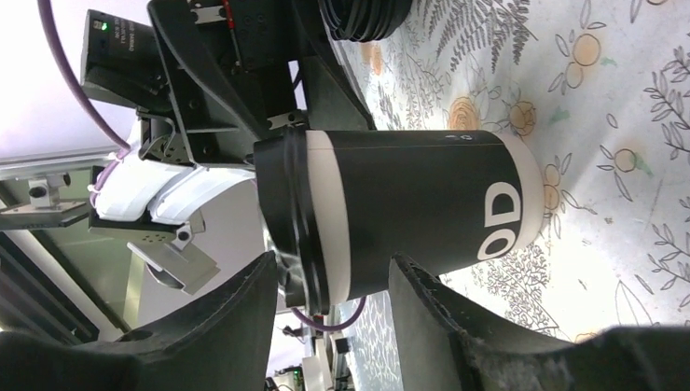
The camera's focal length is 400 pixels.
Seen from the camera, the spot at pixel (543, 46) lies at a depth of 17.1 cm.
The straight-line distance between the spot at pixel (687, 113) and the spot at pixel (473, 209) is 7.4 cm.
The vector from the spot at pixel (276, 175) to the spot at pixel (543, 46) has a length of 12.3 cm.
